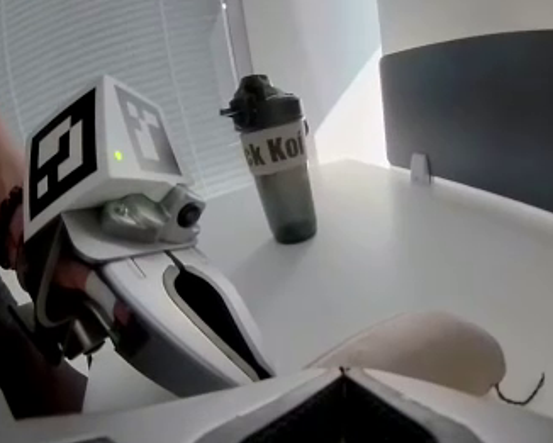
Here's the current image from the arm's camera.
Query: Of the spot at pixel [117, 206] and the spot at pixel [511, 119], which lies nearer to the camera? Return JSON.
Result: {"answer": "spot at pixel [117, 206]"}
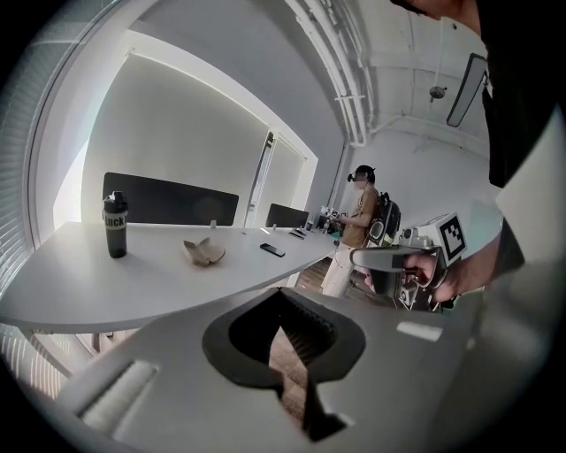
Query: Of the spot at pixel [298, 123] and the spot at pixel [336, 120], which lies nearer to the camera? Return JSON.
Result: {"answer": "spot at pixel [298, 123]"}
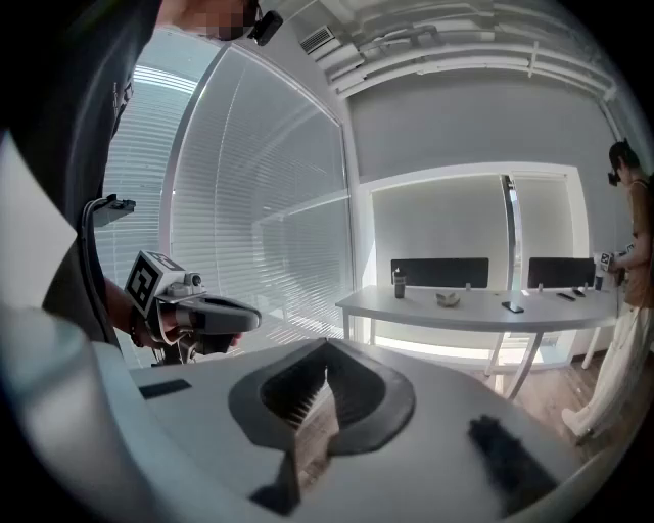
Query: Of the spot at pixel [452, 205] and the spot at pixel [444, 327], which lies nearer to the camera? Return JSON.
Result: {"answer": "spot at pixel [444, 327]"}
